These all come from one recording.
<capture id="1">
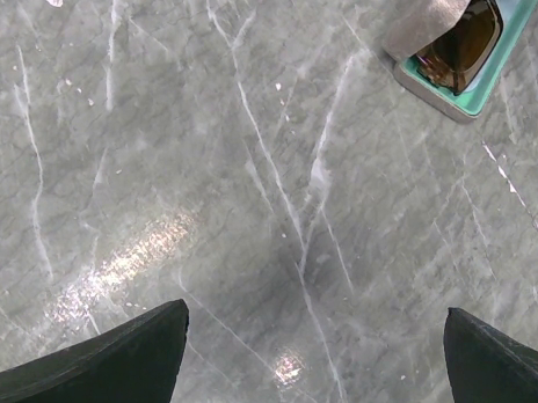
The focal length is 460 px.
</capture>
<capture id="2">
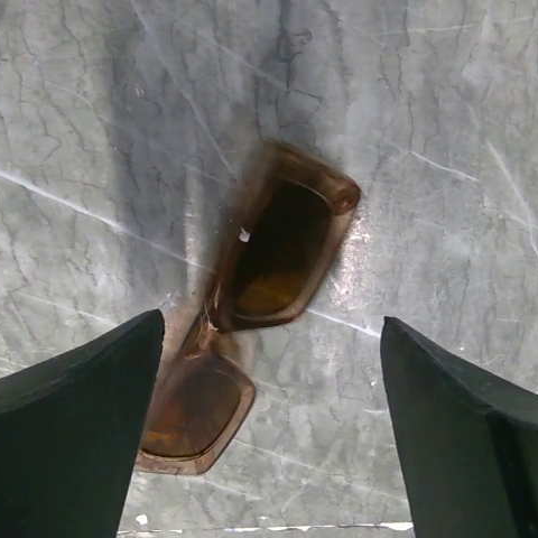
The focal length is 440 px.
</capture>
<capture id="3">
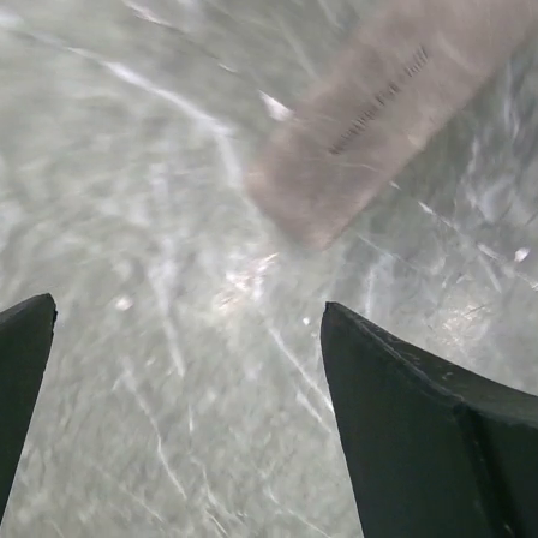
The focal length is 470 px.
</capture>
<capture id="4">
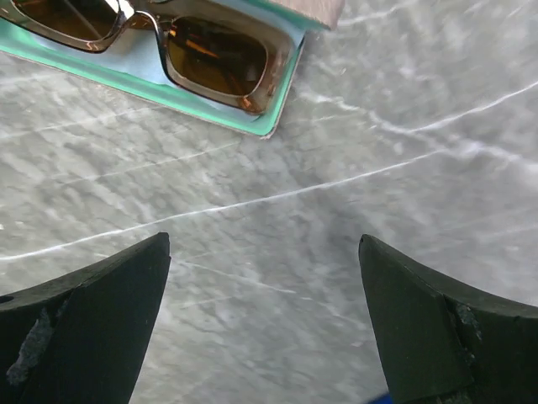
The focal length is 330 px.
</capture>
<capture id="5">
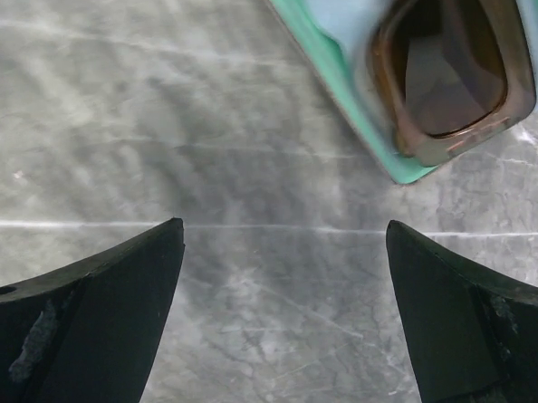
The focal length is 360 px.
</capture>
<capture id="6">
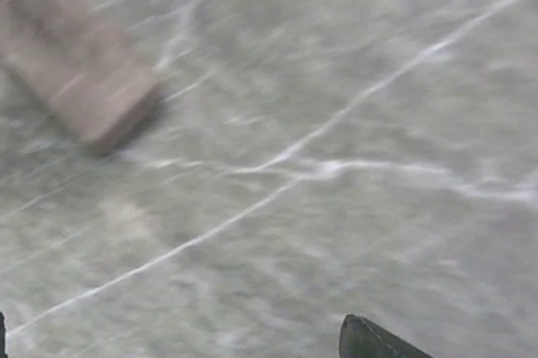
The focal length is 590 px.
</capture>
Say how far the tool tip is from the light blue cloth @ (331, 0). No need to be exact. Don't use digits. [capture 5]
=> Eighty-seven millimetres.
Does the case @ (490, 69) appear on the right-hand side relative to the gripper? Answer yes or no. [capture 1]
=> Yes.
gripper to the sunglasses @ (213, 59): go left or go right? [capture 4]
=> Left.
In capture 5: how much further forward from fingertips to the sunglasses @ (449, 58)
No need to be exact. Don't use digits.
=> Eighteen millimetres.
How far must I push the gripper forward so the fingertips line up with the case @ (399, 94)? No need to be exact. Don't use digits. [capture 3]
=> One hundred thirty-two millimetres.
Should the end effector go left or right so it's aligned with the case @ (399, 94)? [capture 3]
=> Right.
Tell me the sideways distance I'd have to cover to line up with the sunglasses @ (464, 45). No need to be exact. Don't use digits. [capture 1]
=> Right by ninety millimetres.
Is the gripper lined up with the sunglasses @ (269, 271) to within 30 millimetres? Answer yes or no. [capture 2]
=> Yes.
